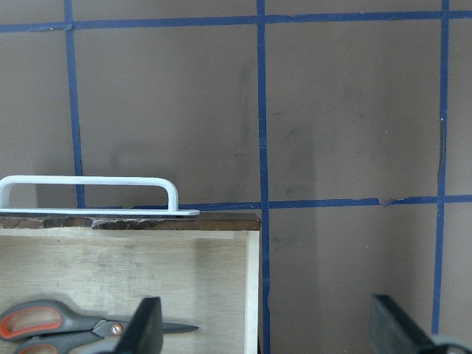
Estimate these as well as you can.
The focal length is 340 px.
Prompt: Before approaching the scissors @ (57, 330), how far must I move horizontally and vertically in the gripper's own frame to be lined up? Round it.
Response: 19 cm left; 11 cm down.

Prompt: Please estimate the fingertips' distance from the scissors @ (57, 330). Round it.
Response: Approximately 29 cm.

